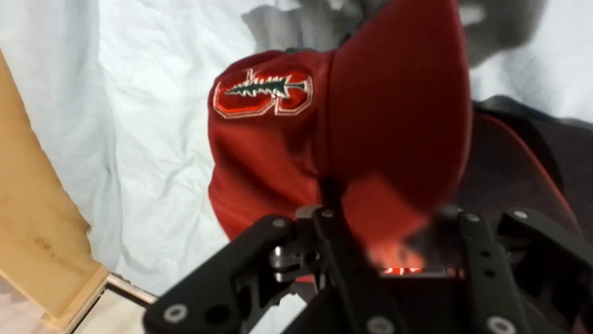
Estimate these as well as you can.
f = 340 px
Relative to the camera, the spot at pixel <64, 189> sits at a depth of 21.3 in.
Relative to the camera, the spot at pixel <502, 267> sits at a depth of 3.6 in.
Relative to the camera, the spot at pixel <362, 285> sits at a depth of 3.3 in.
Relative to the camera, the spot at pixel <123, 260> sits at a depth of 32.1 in.
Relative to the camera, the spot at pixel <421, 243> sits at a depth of 4.9 in.
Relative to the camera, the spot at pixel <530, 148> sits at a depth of 9.5 in.
